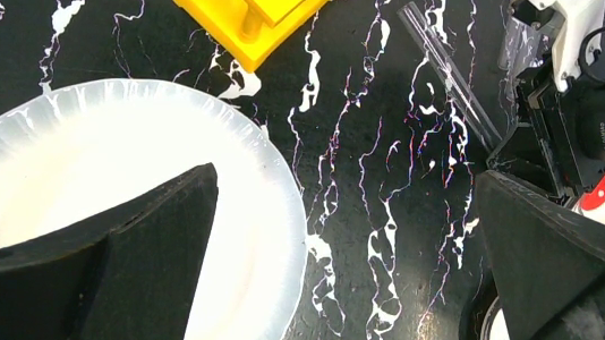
The lateral shift required before the jaws line up with the round white plate at (x=84, y=147) is 163 mm left.
The gripper's remaining advance to be level with the round white plate at (x=84, y=147) is 78 mm.
